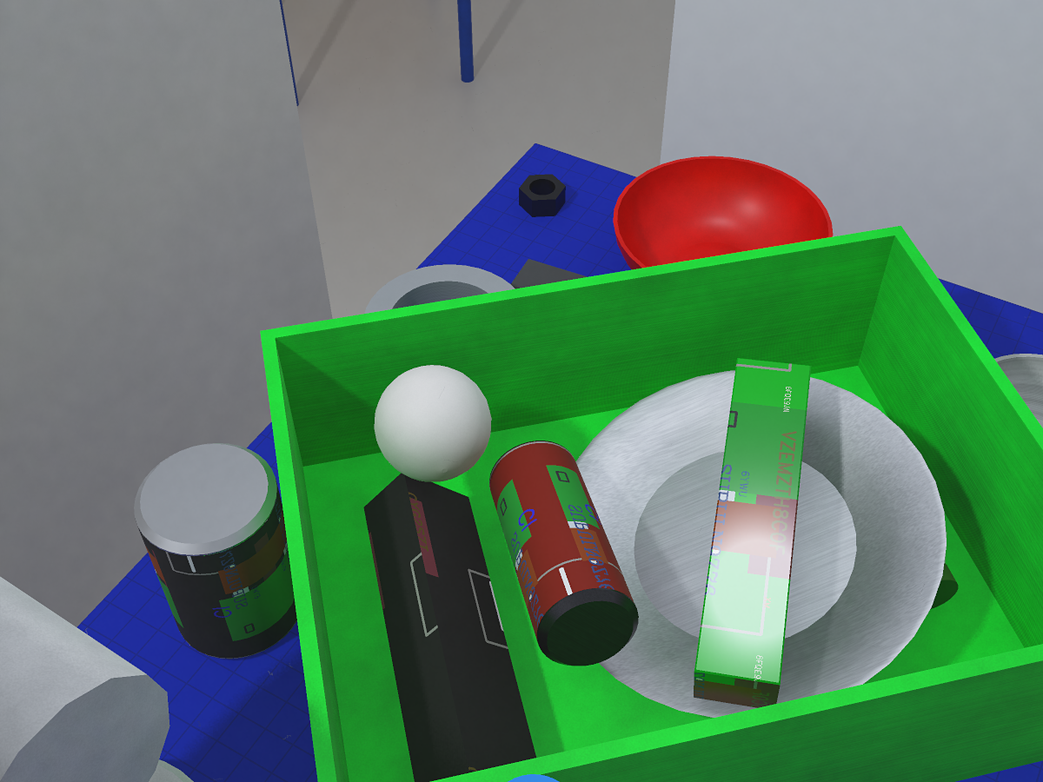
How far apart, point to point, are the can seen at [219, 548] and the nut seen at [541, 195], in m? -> ~0.441 meters
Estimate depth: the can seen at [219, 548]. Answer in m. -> ~0.614 meters
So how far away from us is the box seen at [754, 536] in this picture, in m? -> ~0.638 meters
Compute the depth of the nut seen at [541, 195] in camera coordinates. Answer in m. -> ~0.949 meters
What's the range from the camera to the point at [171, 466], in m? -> ~0.646 meters
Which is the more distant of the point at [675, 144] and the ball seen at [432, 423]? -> the point at [675, 144]
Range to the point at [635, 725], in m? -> ~0.659 meters
